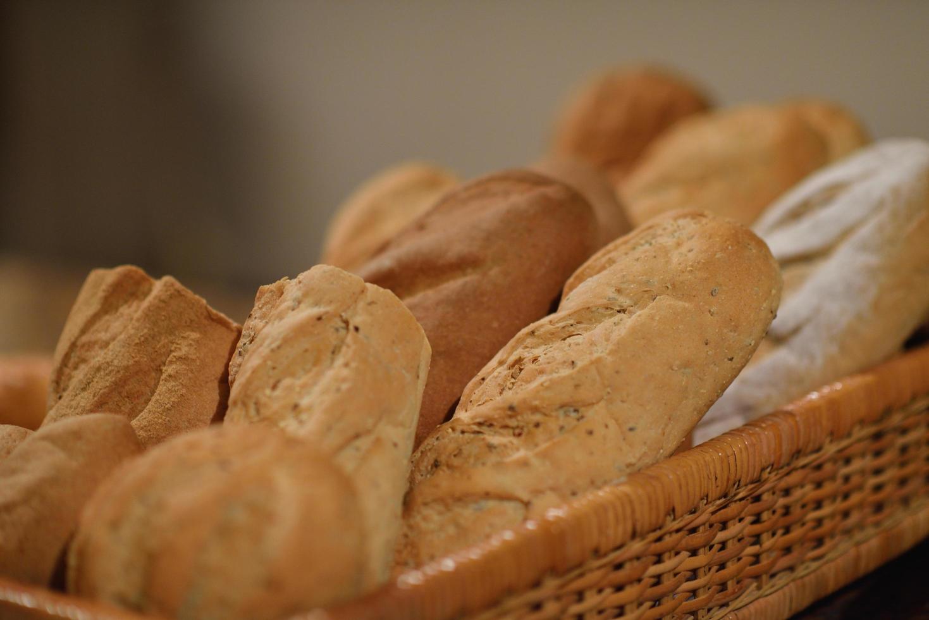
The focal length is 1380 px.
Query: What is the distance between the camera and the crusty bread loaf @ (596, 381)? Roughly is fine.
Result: 0.47 m.
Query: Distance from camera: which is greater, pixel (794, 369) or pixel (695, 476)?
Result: Pixel (794, 369).
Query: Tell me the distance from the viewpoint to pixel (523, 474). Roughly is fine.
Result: 0.46 m.
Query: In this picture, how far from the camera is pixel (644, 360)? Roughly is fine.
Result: 0.48 m.
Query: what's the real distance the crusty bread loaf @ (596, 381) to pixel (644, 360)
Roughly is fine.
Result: 0.02 m.
